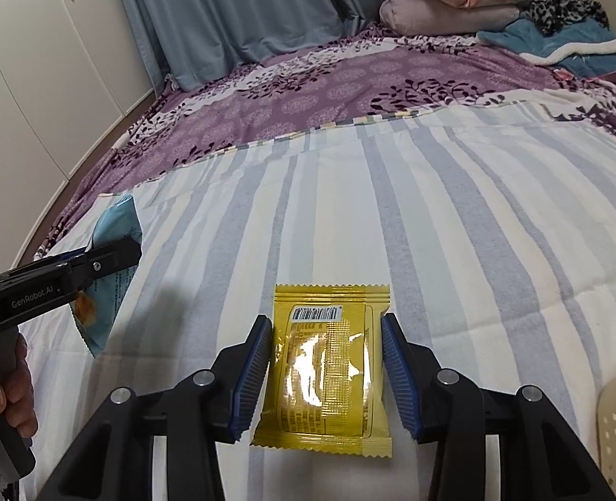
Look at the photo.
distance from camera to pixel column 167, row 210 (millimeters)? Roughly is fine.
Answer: 389
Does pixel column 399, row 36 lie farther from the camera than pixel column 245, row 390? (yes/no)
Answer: Yes.
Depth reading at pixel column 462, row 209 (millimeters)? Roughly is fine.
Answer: 213
